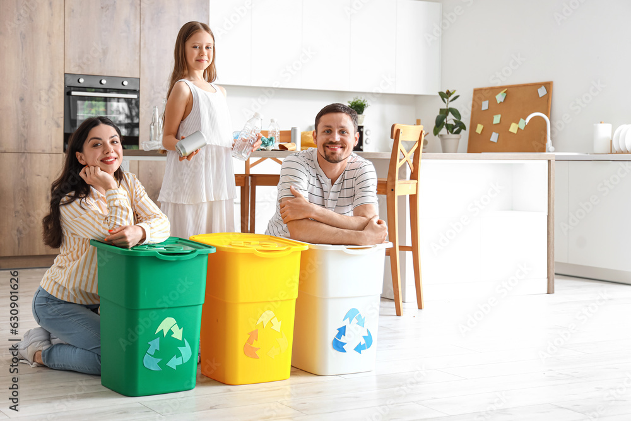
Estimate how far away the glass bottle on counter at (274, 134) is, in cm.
380.8
